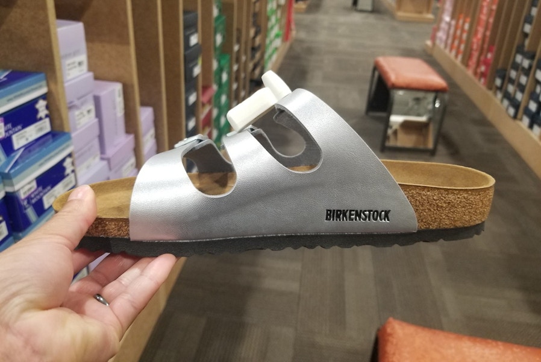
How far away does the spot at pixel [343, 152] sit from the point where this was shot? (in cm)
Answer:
36.0 centimeters
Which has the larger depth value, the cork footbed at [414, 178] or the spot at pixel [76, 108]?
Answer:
the spot at pixel [76, 108]
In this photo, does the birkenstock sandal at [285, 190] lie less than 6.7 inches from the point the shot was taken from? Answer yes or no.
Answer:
no
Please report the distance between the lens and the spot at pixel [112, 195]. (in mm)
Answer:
380 millimeters
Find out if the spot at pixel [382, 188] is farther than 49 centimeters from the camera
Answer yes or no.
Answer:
no
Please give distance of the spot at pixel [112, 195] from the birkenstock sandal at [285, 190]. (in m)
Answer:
0.105 meters
